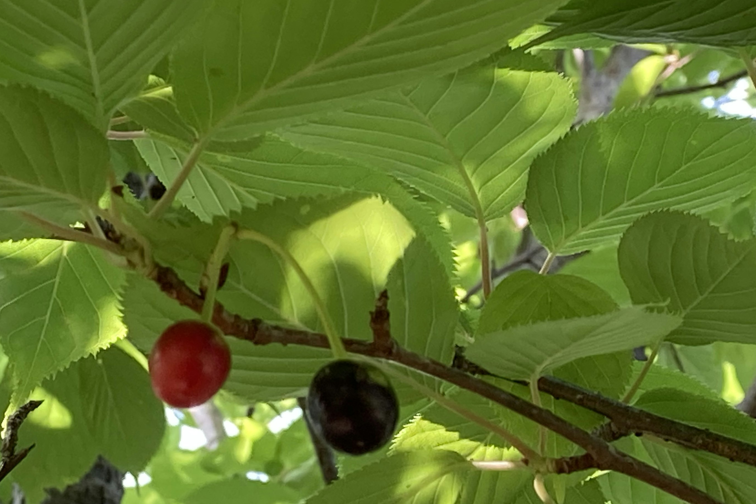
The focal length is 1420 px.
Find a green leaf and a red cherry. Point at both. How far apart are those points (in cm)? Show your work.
Green leaf: at (278, 292), depth ≈ 18.8 cm
Red cherry: at (188, 364), depth ≈ 17.2 cm
Offset across the image ≈ 1.4 cm
Depth offset = 18.8 - 17.2 = 1.6 cm
Total distance = √(offset across the image² + depth offset²) = √(1.4² + 1.6²) = 2.1 cm
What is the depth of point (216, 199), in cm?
23.7
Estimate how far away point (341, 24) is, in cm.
16.8
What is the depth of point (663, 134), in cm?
22.0
